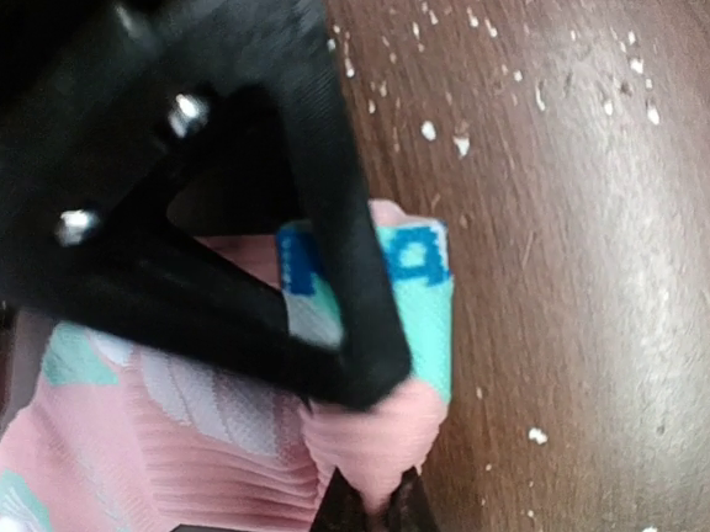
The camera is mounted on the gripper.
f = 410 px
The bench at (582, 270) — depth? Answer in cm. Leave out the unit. 9.0
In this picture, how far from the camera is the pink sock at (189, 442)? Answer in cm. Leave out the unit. 12.0
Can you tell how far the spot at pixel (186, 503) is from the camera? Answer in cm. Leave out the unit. 12.3
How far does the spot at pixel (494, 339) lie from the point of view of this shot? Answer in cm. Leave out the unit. 9.6
